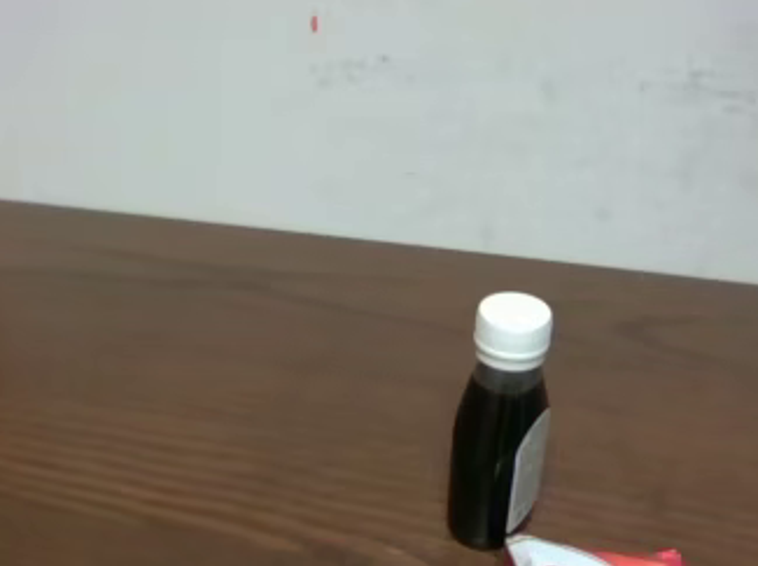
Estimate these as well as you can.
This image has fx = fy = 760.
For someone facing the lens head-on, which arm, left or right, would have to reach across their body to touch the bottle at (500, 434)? right
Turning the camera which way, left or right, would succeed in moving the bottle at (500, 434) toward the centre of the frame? right
